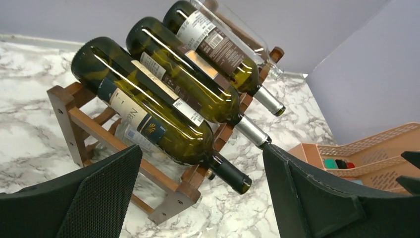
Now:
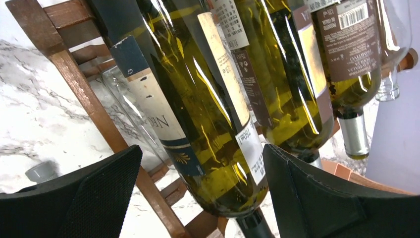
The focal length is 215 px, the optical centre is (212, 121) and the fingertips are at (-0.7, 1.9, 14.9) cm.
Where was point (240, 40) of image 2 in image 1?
[161, 71]
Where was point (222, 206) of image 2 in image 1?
[192, 153]
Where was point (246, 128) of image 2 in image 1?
[178, 101]
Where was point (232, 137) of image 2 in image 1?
[171, 105]
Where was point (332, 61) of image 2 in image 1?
[221, 65]
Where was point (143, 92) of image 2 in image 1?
[119, 101]
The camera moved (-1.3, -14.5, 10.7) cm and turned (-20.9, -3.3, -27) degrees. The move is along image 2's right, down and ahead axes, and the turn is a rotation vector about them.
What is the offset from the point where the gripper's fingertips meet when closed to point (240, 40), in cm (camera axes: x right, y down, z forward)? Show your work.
In image 1: (161, 71)
Lens distortion: small
Without the rotation = (161, 71) rotated by (20.9, 3.3, 27) degrees = (219, -40)
Parallax in y = -40 - 40 = -80 px
Pixels from centre = -40 - 121 = -161 px
Depth = (focal length · move down - pixels from centre · move ahead) / parallax = (215 · (-14.5) - (-161) · 10.7) / (-80) = (-3117.5 - (-1722.7)) / (-80) = -1394.8 / (-80) = 17.4 cm
Right of the camera = (x - centre x) · depth / focal length = (240 - 212) · 17.4 / 215 = 2.3 cm
Down from the camera = (y - centre y) · depth / focal length = (40 - 121) · 17.4 / 215 = -6.6 cm
From the fingertips = (right, down, depth) - fingertips = (2.3, -6.6, 17.4) - (-0.7, 1.9, 14.9) = (3.0, -8.5, 2.5) cm
If I closed now, would that point be between the fingertips? no
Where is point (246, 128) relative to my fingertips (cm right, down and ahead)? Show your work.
In image 1: (178, 101)
Lens distortion: small
Without the rotation = (178, 101) rotated by (20.9, 3.3, 27) degrees = (221, 6)
Parallax in y = 6 - 128 = -122 px
Pixels from centre = 6 - 121 = -115 px
Depth = (focal length · move down - pixels from centre · move ahead) / parallax = (215 · (-14.5) - (-115) · 10.7) / (-122) = (-3117.5 - (-1230.5)) / (-122) = -1887 / (-122) = 15.5 cm
Right of the camera = (x - centre x) · depth / focal length = (246 - 212) · 15.5 / 215 = 2.5 cm
Down from the camera = (y - centre y) · depth / focal length = (128 - 121) · 15.5 / 215 = 0.5 cm
From the fingertips = (right, down, depth) - fingertips = (2.5, 0.5, 15.5) - (-0.7, 1.9, 14.9) = (3.2, -1.4, 0.6) cm
If I closed now, would that point be between the fingertips? maybe
